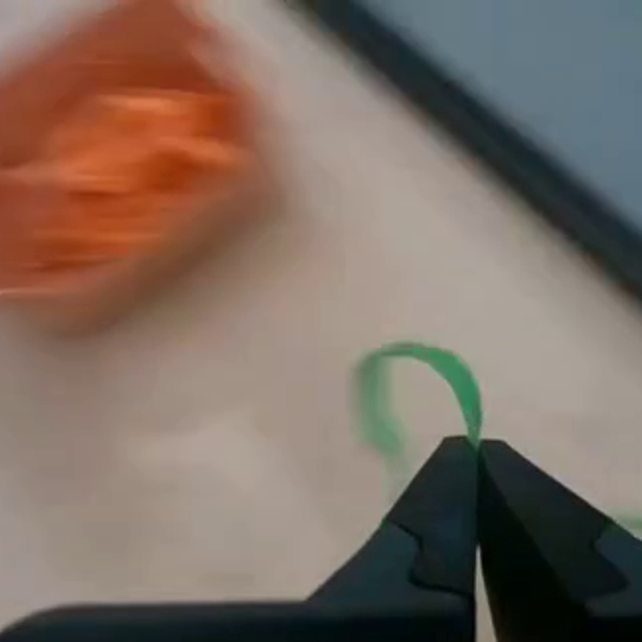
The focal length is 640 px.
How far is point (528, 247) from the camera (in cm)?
28.6
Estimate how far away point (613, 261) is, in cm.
26.4
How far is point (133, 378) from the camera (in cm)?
27.5
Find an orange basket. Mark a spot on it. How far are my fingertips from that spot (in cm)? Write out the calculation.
Where the fingertips would meet: pixel (479, 468), depth ≈ 10.9 cm
Orange basket: pixel (143, 48), depth ≈ 29.5 cm
Ahead = object depth − fingertip depth = 29.5 − 10.9 = 18.6 cm
Right of the fingertips ≈ -13.8 cm
Down from the fingertips ≈ -16.2 cm
Straight-line distance = √(ahead² + right² + down²) = √(18.6² + (-13.8)² + (-16.2)²) = 28.3 cm
